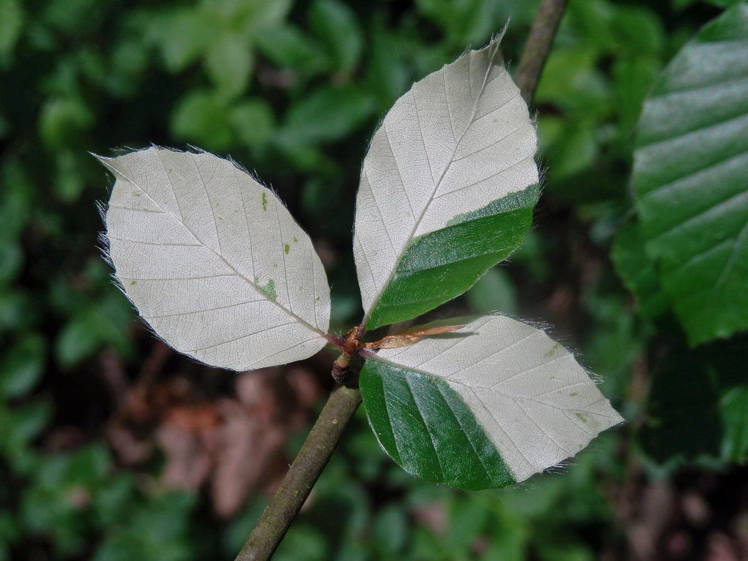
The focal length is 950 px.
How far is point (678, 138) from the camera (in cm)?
23.6
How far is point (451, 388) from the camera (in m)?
0.17
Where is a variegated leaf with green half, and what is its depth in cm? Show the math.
Location: (444, 187)
Edge pixels: (383, 325), (500, 37)
Span in pixels = sqrt((500 - 383)**2 + (325 - 37)**2) = 311 px
Physical span ~ 5.7 cm
Distance from the camera = focal length * physical span / span in pixels = 950 * 5.7 / 311 = 17.4 cm
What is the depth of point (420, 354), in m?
0.17
